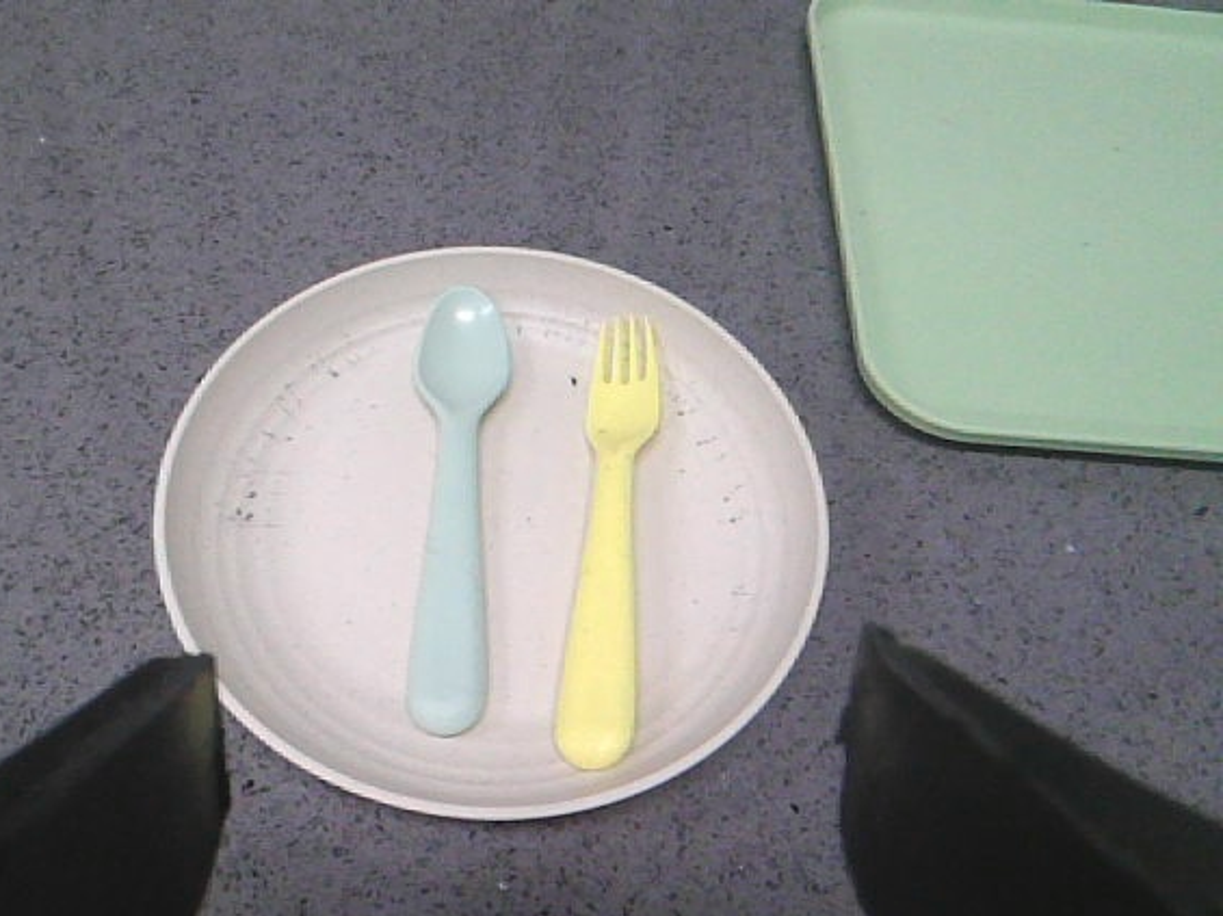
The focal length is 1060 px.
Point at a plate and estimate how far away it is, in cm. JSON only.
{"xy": [297, 470], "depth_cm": 34.5}
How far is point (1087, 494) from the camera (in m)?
0.364
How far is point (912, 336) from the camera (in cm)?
39.6
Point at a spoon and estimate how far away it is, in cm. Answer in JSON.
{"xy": [466, 351], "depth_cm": 36.5}
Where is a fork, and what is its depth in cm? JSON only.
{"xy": [596, 720], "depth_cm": 29.0}
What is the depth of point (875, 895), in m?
0.105
